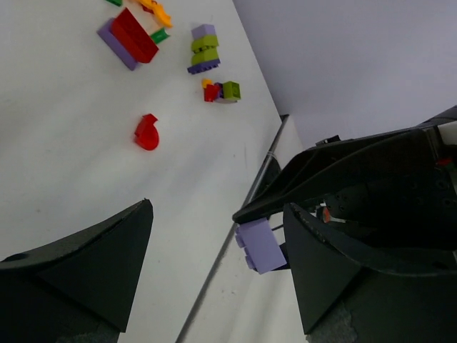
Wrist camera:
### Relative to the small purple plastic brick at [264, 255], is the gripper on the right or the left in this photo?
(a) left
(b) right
a

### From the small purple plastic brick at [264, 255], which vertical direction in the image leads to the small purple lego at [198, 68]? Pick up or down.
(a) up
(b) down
a

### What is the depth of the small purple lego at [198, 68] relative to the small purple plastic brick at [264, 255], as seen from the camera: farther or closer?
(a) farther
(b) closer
a

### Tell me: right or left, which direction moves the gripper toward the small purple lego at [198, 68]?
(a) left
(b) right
a

